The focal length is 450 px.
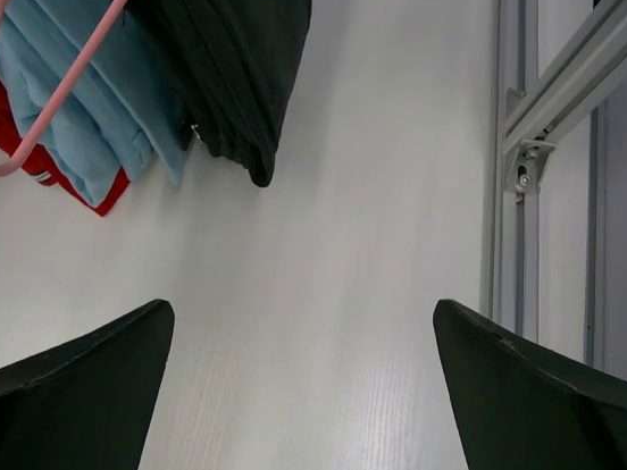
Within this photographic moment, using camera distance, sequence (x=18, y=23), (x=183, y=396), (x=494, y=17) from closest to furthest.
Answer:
1. (x=18, y=23)
2. (x=183, y=396)
3. (x=494, y=17)

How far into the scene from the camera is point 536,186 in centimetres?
45.4

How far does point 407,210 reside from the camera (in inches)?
19.09

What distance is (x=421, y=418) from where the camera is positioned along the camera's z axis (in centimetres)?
42.4

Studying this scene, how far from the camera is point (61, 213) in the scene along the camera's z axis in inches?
18.82

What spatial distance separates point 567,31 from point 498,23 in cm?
8.9

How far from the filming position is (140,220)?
18.77 inches

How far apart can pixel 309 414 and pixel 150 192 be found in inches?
11.32

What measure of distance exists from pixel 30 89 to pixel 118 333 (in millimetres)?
248

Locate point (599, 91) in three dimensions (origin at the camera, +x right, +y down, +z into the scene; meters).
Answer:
(0.228, -0.115, 0.354)

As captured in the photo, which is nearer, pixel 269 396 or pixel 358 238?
pixel 269 396

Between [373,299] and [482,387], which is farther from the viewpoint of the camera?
[373,299]

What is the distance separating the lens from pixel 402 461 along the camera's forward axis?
0.413m

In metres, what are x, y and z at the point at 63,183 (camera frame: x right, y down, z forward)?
(-0.248, -0.051, 0.439)

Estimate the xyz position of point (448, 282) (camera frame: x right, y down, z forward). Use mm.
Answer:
(141, 49, 463)

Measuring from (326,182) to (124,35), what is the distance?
0.814ft

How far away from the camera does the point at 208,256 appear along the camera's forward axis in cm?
46.7

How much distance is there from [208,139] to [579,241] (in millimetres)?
402

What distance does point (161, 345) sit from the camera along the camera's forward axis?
0.138 meters

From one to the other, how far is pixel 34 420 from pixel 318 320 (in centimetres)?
38.3

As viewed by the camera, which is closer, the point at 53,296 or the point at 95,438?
the point at 95,438

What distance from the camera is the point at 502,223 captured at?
0.458 m

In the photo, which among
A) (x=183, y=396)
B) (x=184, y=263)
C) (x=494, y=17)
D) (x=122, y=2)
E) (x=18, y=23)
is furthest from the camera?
(x=494, y=17)
